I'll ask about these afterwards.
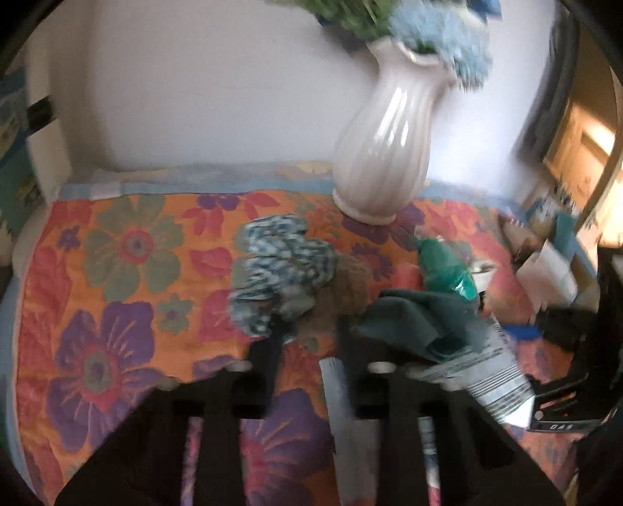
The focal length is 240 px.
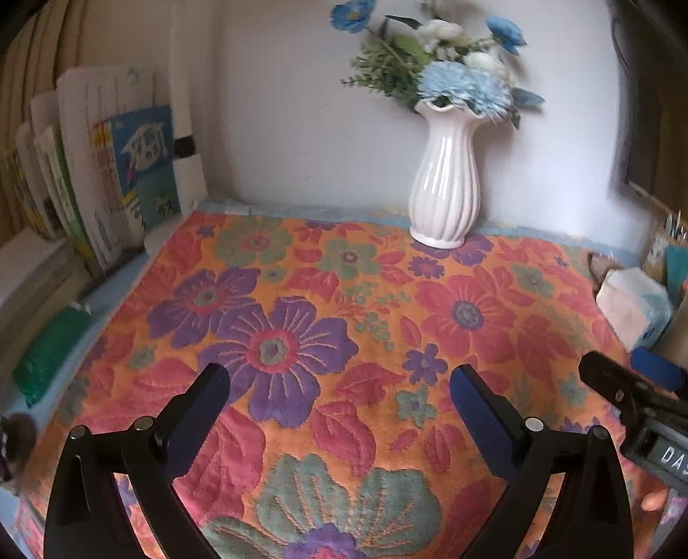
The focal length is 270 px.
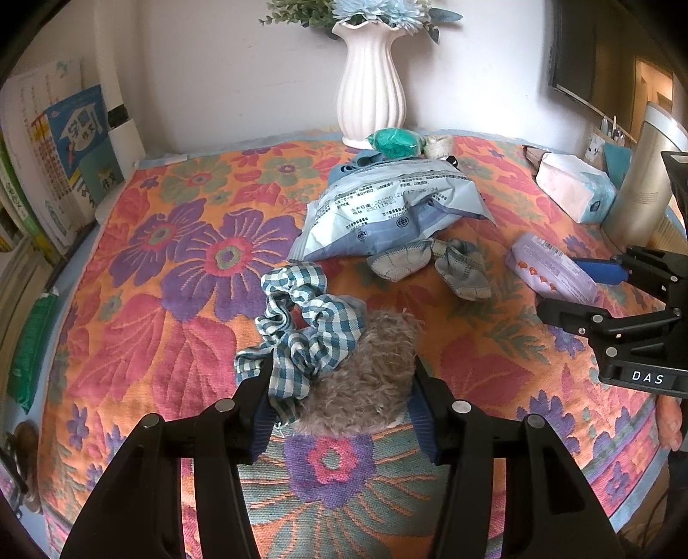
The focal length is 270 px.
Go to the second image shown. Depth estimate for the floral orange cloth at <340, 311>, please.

21.8 centimeters from the camera.

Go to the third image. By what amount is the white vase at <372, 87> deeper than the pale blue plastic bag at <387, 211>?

Approximately 9.0 centimeters.

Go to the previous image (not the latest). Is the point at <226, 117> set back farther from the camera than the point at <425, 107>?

Yes

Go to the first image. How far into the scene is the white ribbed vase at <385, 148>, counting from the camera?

It's roughly 16.8 centimeters from the lens.

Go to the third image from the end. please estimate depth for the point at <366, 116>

Approximately 16.8 centimeters.

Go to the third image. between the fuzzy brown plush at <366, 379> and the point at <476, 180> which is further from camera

I think the point at <476, 180>.

